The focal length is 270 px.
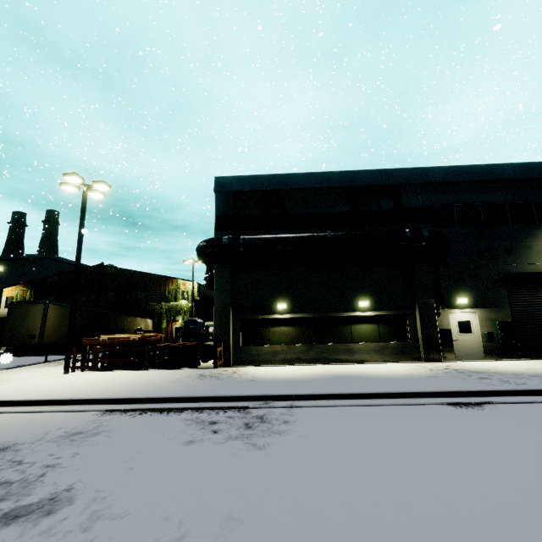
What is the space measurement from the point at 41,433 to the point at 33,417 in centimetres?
178

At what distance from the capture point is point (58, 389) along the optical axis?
982cm

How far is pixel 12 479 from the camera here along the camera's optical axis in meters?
4.45

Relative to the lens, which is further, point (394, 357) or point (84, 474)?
point (394, 357)

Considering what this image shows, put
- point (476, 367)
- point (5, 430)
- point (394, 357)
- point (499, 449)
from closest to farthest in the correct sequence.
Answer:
point (499, 449)
point (5, 430)
point (476, 367)
point (394, 357)

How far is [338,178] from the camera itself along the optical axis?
1606 centimetres

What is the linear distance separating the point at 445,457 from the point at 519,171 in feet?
59.8

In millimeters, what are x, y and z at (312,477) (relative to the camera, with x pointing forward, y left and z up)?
(4258, -645, -3240)

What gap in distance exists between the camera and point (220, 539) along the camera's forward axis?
3.09m

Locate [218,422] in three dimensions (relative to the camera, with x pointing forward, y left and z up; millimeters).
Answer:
(6781, 1303, -3783)

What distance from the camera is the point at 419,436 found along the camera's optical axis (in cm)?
562

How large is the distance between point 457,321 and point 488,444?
36.7 ft

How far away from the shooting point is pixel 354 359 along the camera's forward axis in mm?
14398

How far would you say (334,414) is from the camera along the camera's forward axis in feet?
23.3

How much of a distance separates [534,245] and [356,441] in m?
17.0

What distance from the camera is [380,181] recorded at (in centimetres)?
1593

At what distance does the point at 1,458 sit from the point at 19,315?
1674cm

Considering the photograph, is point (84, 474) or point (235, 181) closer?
point (84, 474)

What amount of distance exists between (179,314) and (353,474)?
30.7m

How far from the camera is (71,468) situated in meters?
4.73

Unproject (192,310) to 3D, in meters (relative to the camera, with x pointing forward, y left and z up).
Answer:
(31.73, 9.17, -4.61)

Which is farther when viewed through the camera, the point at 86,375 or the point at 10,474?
the point at 86,375

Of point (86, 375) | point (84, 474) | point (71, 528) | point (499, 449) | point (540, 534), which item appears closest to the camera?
point (540, 534)
